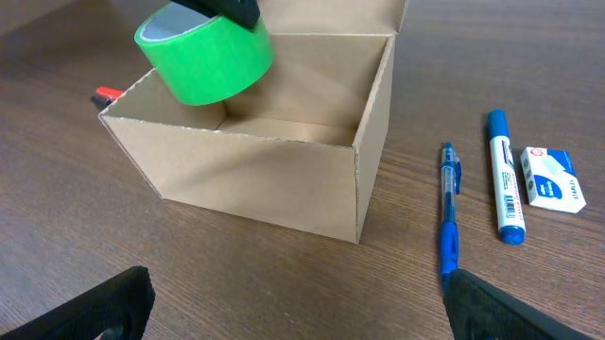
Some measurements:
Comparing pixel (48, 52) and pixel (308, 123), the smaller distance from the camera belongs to pixel (308, 123).
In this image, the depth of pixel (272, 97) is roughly 32.8 cm.
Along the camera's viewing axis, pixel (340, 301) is 21.0 cm out.
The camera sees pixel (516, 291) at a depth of 19.8 cm.
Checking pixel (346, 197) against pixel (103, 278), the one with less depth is pixel (346, 197).
